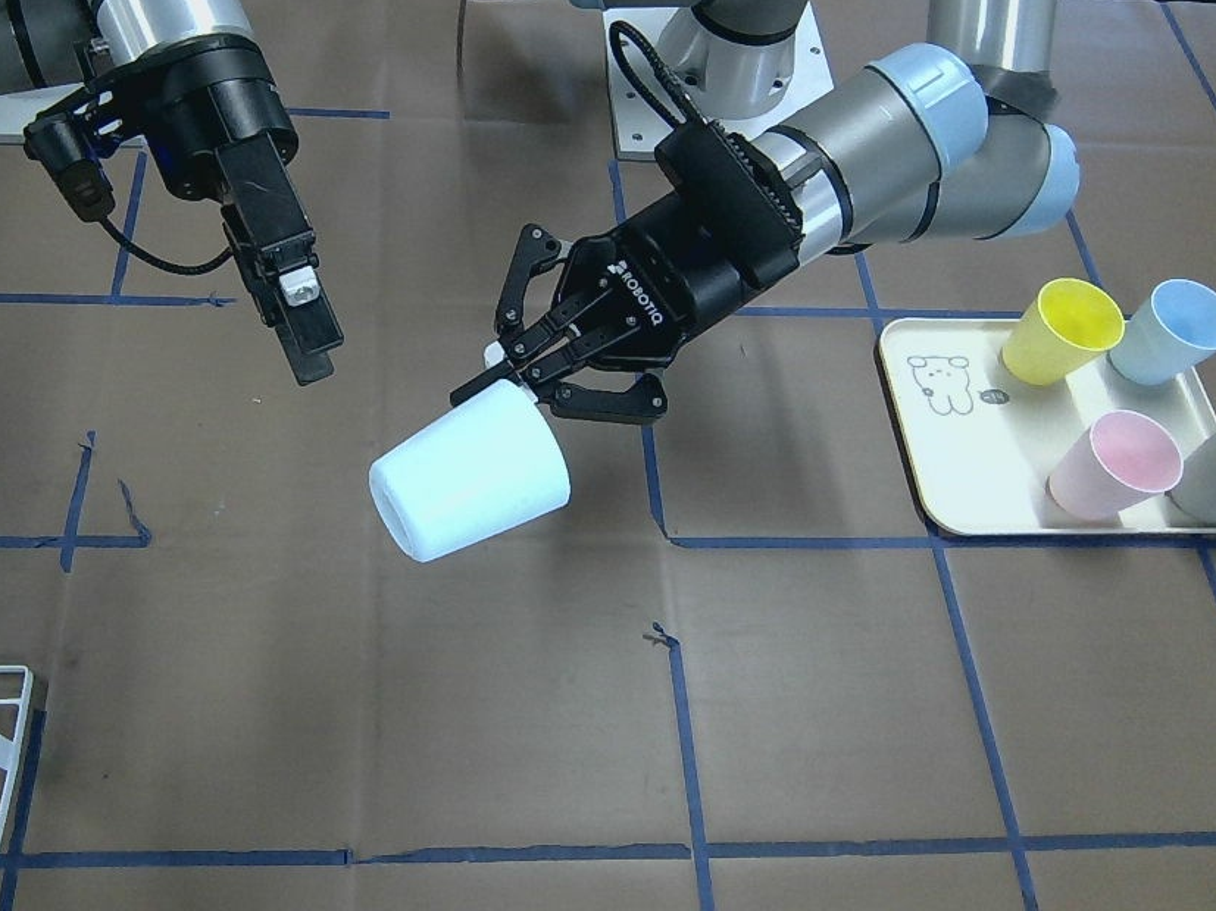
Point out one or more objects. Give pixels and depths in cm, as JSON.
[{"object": "pink cup", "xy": [1127, 459], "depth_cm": 88.0}]
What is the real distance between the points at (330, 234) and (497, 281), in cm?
17.1
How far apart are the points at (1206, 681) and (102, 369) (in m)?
0.968
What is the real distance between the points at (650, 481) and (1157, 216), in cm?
65.1
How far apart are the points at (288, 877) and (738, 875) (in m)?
0.323
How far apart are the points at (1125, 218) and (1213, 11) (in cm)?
38.6
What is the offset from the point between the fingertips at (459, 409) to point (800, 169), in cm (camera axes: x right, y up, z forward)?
17.5, 12.3, -2.2
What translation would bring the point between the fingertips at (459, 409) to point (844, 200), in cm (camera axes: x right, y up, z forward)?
20.5, 11.1, -0.1
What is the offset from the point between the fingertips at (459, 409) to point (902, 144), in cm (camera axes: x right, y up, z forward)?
23.6, 14.1, 0.1
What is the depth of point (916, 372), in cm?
95.4
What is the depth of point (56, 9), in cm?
61.0
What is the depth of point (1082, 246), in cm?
104.6
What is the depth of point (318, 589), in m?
0.829
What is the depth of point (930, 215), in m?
0.662
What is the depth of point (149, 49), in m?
0.518
